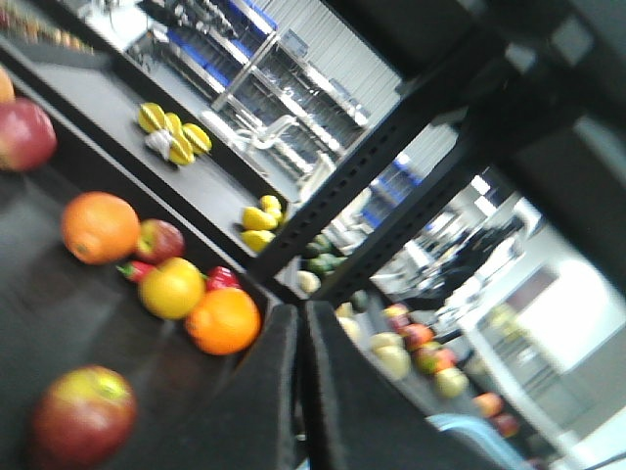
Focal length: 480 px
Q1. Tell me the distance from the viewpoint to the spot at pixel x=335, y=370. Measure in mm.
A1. Roughly 85 mm

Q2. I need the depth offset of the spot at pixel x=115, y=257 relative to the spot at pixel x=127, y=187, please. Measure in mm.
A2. Roughly -139 mm

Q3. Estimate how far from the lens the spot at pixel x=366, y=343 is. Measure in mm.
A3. Roughly 1258 mm

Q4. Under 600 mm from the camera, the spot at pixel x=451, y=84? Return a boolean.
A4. False

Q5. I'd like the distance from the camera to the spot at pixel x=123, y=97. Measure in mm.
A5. Roughly 1396 mm

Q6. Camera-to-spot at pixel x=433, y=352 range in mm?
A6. Roughly 1496 mm

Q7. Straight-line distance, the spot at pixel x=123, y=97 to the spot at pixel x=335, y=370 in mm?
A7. Roughly 1456 mm

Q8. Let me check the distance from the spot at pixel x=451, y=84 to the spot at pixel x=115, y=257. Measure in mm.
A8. Roughly 549 mm

